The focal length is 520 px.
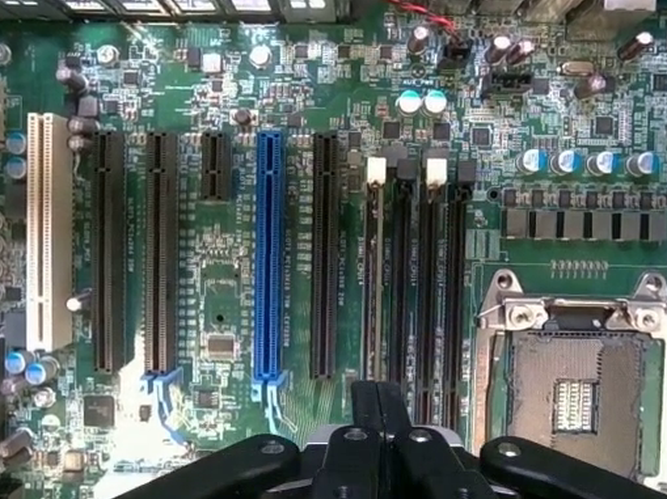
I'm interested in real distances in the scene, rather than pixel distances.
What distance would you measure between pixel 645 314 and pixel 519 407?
0.057 metres

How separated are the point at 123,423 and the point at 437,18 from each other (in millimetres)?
187

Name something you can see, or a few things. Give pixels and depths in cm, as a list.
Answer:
- ram [374,292]: 19.4 cm
- motherboard [222,115]: 19.5 cm
- CPU socket [574,377]: 19.4 cm

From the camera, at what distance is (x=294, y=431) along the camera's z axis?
20.0 centimetres

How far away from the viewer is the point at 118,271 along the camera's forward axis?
0.195 meters

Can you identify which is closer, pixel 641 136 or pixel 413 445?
pixel 413 445

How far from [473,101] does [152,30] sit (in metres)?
0.124

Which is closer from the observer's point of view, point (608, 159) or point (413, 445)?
point (413, 445)

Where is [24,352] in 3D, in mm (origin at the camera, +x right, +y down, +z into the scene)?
(-117, 39, 195)

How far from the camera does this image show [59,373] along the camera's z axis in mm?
201

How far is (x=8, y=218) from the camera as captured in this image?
19.6 centimetres

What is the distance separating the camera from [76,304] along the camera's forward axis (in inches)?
7.40

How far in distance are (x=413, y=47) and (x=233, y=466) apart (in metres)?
0.154

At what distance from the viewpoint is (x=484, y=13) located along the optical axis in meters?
0.187

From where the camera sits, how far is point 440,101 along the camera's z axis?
184 millimetres

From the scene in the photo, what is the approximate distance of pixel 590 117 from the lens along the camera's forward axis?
0.623ft

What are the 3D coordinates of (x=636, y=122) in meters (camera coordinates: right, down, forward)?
(0.113, -0.048, 0.190)
